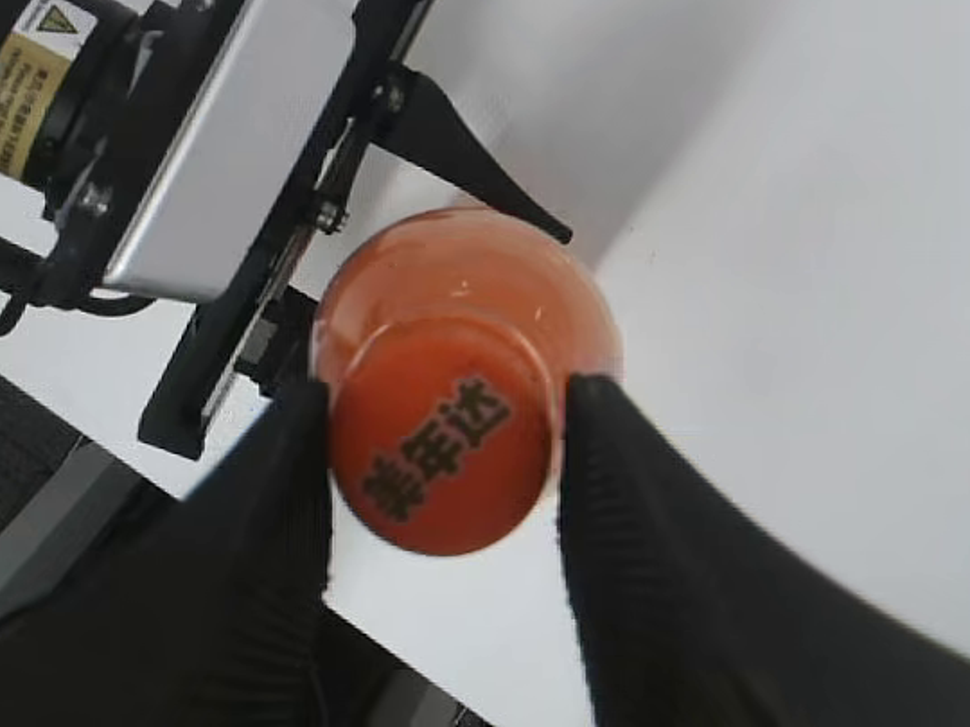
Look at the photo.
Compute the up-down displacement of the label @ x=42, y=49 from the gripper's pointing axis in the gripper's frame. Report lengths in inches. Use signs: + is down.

-1.2

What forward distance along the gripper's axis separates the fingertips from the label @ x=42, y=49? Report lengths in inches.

4.8

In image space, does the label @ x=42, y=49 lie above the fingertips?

Yes

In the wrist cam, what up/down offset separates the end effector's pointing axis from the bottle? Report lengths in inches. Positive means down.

-0.8

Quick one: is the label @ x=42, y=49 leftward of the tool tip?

Yes

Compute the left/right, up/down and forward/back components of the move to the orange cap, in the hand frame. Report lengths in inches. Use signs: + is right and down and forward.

[+0.0, -0.4, -0.4]

